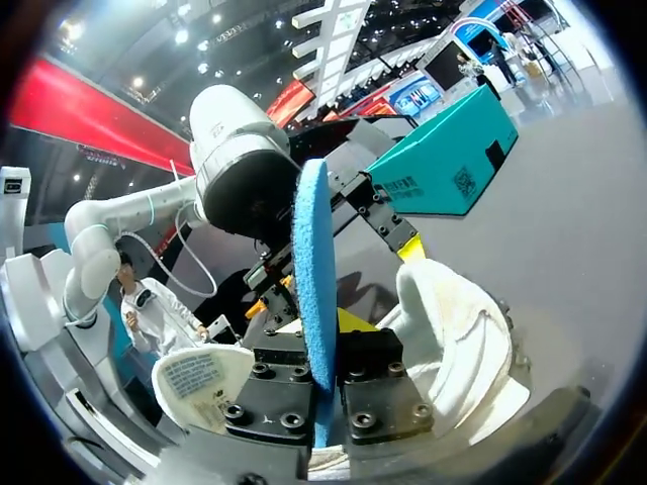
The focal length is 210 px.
### how far away is the point at (431, 243) from the camera in this shot
0.320 m

### Estimate the camera's range to the point at (235, 60).
4.103 m

### What is the distance between the camera and the point at (339, 341)?
0.081 m

